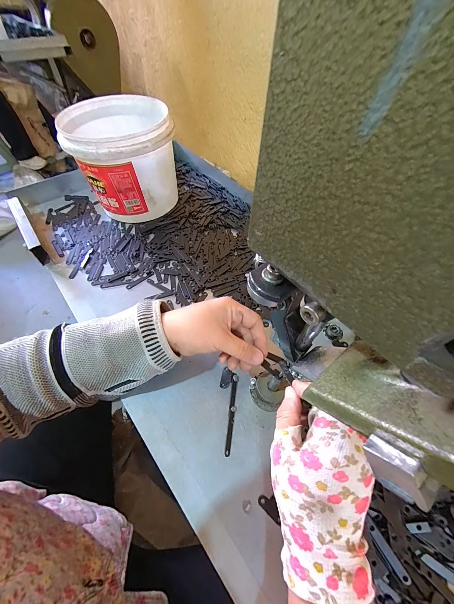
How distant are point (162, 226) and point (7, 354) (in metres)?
0.324

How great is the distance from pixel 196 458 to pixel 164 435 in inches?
1.76

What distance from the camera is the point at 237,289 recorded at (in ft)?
1.303

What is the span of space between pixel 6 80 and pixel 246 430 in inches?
98.24

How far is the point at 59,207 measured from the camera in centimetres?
51.1

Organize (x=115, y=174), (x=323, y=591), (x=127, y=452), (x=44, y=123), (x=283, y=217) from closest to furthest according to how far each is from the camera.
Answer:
(x=283, y=217)
(x=323, y=591)
(x=115, y=174)
(x=127, y=452)
(x=44, y=123)

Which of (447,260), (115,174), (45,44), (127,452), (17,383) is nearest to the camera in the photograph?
(447,260)

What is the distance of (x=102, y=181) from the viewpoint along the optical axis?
413 mm

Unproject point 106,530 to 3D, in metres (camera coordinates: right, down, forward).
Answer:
(-0.153, 0.291, 0.306)

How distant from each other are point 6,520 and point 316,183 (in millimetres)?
335

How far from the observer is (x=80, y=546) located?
0.801ft

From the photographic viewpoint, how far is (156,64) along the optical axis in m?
1.718

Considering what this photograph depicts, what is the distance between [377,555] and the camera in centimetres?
21.5

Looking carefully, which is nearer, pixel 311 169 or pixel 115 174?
pixel 311 169

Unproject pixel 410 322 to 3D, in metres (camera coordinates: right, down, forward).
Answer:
(0.055, 0.006, 0.072)

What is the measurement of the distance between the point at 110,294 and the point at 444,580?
495 millimetres

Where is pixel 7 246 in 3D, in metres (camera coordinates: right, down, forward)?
(-1.371, -0.349, 1.502)

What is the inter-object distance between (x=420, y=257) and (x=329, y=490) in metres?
0.170

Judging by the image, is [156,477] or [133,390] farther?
[156,477]

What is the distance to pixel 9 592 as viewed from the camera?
0.542 ft

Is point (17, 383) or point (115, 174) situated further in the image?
point (115, 174)

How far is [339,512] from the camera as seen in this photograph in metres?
0.159

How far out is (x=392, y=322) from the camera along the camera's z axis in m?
0.077
